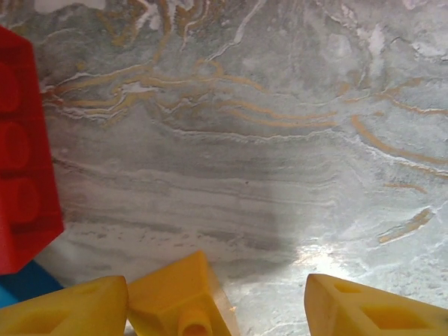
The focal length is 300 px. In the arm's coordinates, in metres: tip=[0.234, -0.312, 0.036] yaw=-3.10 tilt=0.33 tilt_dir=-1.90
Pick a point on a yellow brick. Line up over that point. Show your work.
Yellow brick: pixel (181, 312)
Where the gripper would land: (215, 291)
Offset right in the image: about -0.011 m
Offset up in the image: about -0.003 m
Image right, in the arm's axes = (cos(yaw), sin(yaw)) = (cos(-3.10), sin(-3.10)) = (-0.999, -0.042)
Image up, in the arm's axes = (-sin(yaw), cos(yaw)) = (0.042, -0.999)
Move = offset right * image right + offset up * image up = -0.011 * (-0.999, -0.042) + (-0.003) * (0.042, -0.999) = (0.011, 0.003) m
Target = tip + move = (0.234, -0.312) + (0.011, 0.003) = (0.245, -0.309) m
Length of the move = sqrt(0.011^2 + 0.003^2) = 0.011 m
Lined up before moving (within 0.02 m)? 0.011 < 0.02, so yes
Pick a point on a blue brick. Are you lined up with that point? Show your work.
Blue brick: pixel (1, 289)
Where the gripper would land: (215, 291)
Offset right in the image: about -0.065 m
Offset up in the image: about 0.003 m
Image right, in the arm's axes = (cos(yaw), sin(yaw)) = (cos(-3.10), sin(-3.10)) = (-0.999, -0.042)
Image up, in the arm's axes = (-sin(yaw), cos(yaw)) = (0.042, -0.999)
Move = offset right * image right + offset up * image up = -0.065 * (-0.999, -0.042) + 0.003 * (0.042, -0.999) = (0.065, 0.000) m
Target = tip + move = (0.234, -0.312) + (0.065, 0.000) = (0.299, -0.312) m
Length of the move = sqrt(0.065^2 + 0.000^2) = 0.065 m
Lined up (within 0.02 m)? 0.065 >= 0.02, so no
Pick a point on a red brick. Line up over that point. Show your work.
Red brick: pixel (5, 150)
Where the gripper would land: (215, 291)
Offset right in the image: about -0.056 m
Offset up in the image: about 0.045 m
Image right, in the arm's axes = (cos(yaw), sin(yaw)) = (cos(-3.10), sin(-3.10)) = (-0.999, -0.042)
Image up, in the arm's axes = (-sin(yaw), cos(yaw)) = (0.042, -0.999)
Move = offset right * image right + offset up * image up = -0.056 * (-0.999, -0.042) + 0.045 * (0.042, -0.999) = (0.058, -0.043) m
Target = tip + move = (0.234, -0.312) + (0.058, -0.043) = (0.292, -0.355) m
Length of the move = sqrt(0.058^2 + (-0.043)^2) = 0.072 m
Lined up before moving (within 0.02 m)? 0.072 >= 0.02, so no
